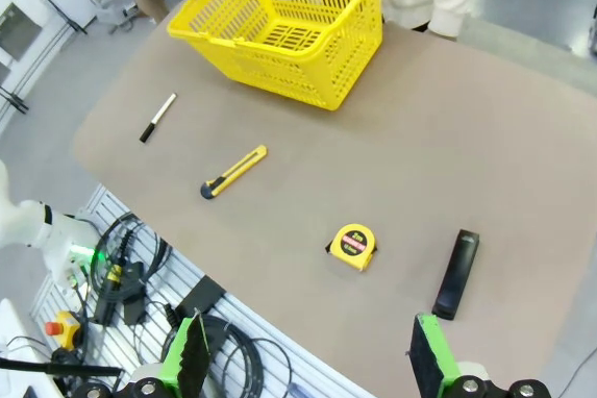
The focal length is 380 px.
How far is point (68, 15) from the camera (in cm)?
305.6
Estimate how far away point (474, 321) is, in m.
0.462
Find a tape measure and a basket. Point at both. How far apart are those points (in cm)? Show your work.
Tape measure: pixel (353, 244), depth ≈ 53.5 cm
Basket: pixel (289, 24), depth ≈ 77.9 cm
Gap across the image ≈ 47.0 cm
Depth gap = 77.9 − 53.5 = 24.4 cm
Distance = √(gap across the image² + depth gap²) = √(47.0² + 24.4²) = 53.0 cm
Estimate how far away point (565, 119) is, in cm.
51.2
